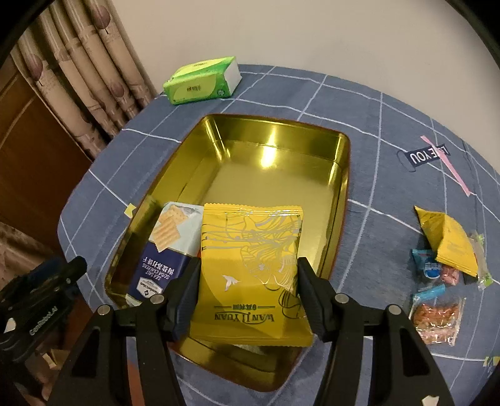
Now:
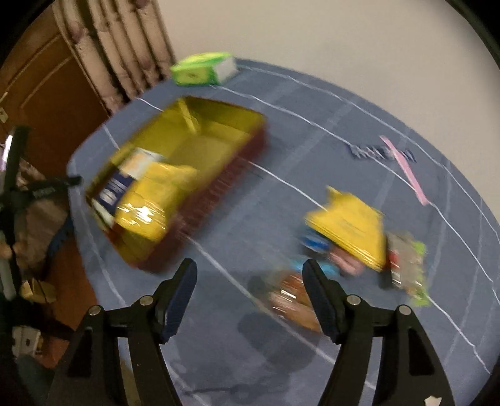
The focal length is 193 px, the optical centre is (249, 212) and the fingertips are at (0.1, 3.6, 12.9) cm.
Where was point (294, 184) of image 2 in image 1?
[385, 211]
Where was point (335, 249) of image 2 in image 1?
[444, 269]
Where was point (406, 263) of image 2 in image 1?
[480, 258]
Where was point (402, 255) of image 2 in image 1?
[477, 253]
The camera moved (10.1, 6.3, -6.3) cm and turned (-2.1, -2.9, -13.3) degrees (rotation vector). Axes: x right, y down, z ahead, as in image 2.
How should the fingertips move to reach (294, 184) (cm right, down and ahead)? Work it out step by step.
Same point in image 1: (385, 211)
Lens distortion: too large to triangulate
Estimated depth ≈ 23.0 cm
Right of the camera ≈ 5.5 cm
Down from the camera ≈ -3.4 cm
From the fingertips = (right, down, depth) - fingertips = (5.5, -3.4, 23.0) - (0.1, 3.6, 12.9) = (5.4, -7.0, 10.1) cm
Would closing now pinch that exact spot? no
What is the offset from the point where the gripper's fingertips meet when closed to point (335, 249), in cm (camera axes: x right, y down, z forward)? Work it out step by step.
Same point in image 1: (444, 269)
Lens distortion: too large to triangulate
Estimated depth ≈ 16.7 cm
Right of the camera ≈ 8.1 cm
Down from the camera ≈ 3.5 cm
From the fingertips = (right, down, depth) - fingertips = (8.1, 3.5, 16.7) - (0.1, 3.6, 12.9) = (8.0, -0.1, 3.8) cm
Would closing now pinch that exact spot? no
